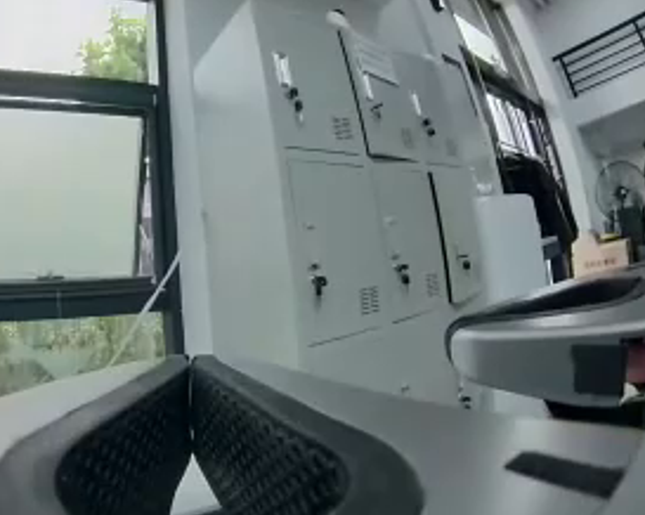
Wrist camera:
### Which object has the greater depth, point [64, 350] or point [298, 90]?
point [64, 350]

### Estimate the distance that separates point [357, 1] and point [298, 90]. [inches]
62.3

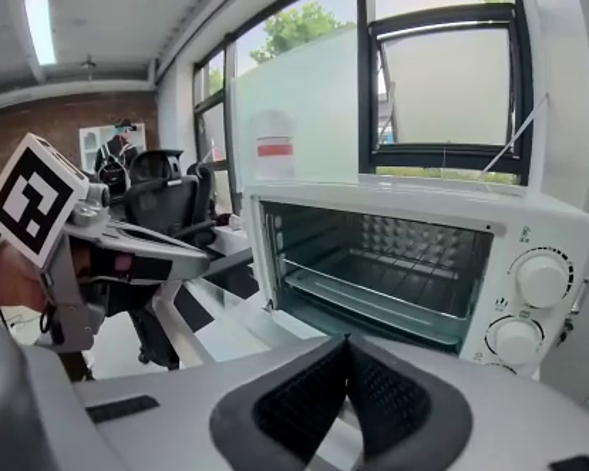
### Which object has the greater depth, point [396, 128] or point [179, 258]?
point [396, 128]

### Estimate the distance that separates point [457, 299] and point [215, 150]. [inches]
117.3

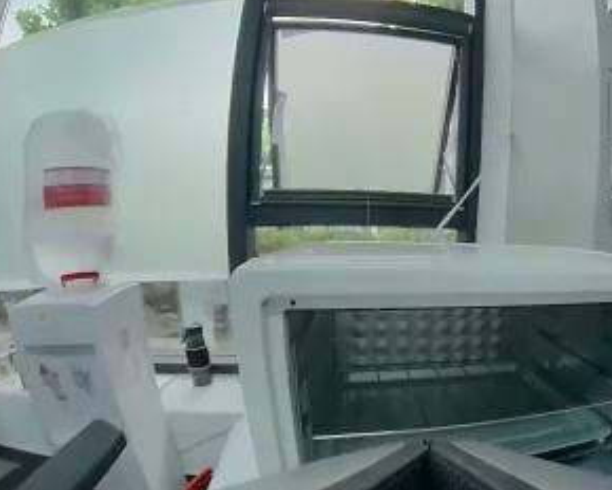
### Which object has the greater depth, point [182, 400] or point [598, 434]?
point [182, 400]

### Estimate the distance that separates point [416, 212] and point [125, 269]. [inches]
49.9

